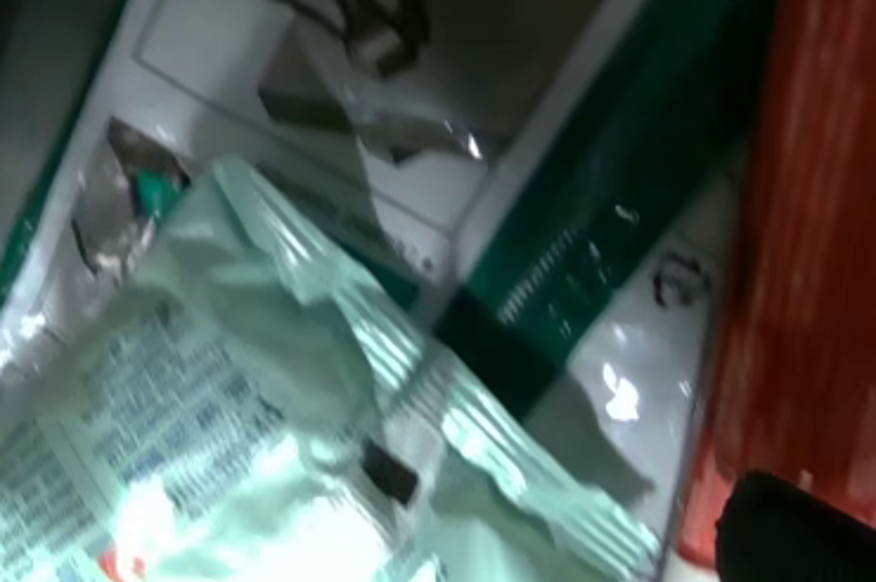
The green packet @ [259, 490], left or right of the fingertips, and how much? Left by 1.0 centimeters.
find the forward offset of the green packet @ [259, 490] from the fingertips along the tool axis 0.5 centimeters.
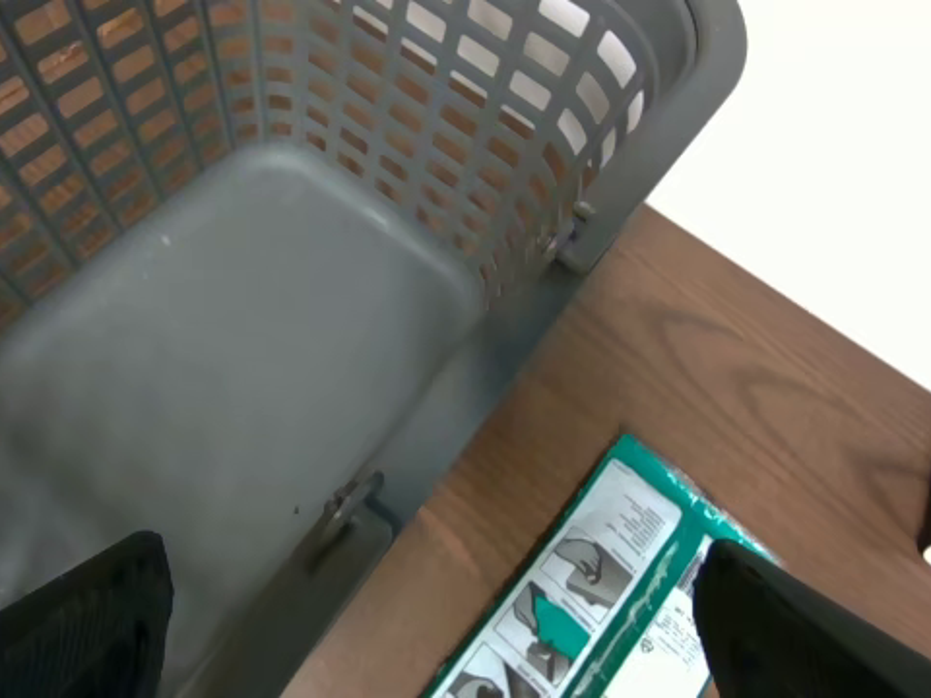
The green packet, left or right of the fingertips, and how much? Right by 9.3 centimeters.
find the forward offset of the green packet from the fingertips along the tool axis 20.4 centimeters.
